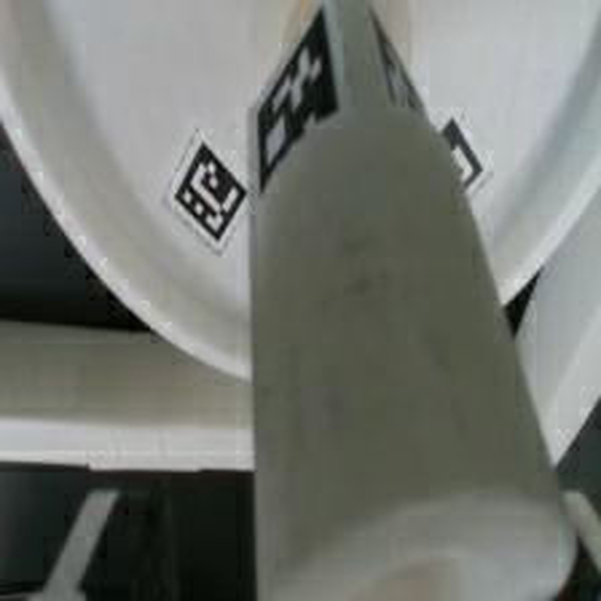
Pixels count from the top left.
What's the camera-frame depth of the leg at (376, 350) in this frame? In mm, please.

Maybe 57 millimeters.

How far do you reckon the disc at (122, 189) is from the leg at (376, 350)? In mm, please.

That's roughly 129 millimeters.

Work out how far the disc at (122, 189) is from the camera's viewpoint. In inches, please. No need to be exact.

Somewhere near 6 inches.

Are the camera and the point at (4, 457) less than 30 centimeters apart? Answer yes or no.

Yes.

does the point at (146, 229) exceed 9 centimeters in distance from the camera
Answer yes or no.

Yes.

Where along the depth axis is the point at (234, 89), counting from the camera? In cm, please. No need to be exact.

I'd estimate 14 centimeters.

